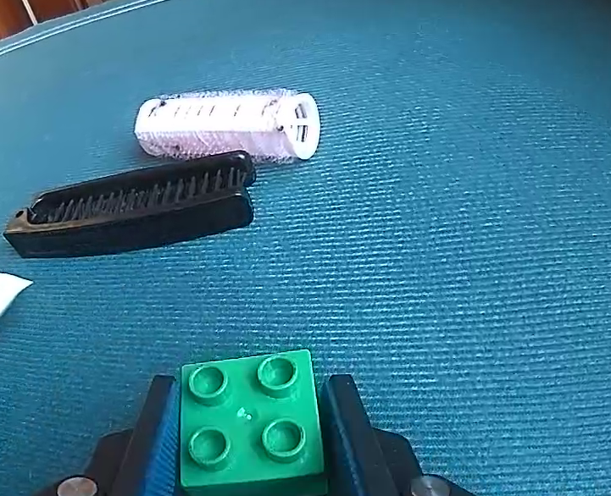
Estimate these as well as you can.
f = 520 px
Operator: Let me check the distance from the spot at pixel (x=151, y=432) to the spot at pixel (x=243, y=354).
1) 5.7 cm 2) 3.8 cm
Robot: 1) 5.7 cm
Operator: Is it the case that the spot at pixel (x=309, y=403) lies farther from the camera than the spot at pixel (x=151, y=432)?
1) No 2) Yes
Robot: 2) Yes
Operator: How far does the camera sit from the spot at pixel (x=568, y=300)?
1) 13.5 cm 2) 19.3 cm
Robot: 1) 13.5 cm
Operator: the depth at the spot at pixel (x=123, y=220)?
1) 47.9 cm 2) 28.7 cm 3) 17.2 cm
Robot: 3) 17.2 cm
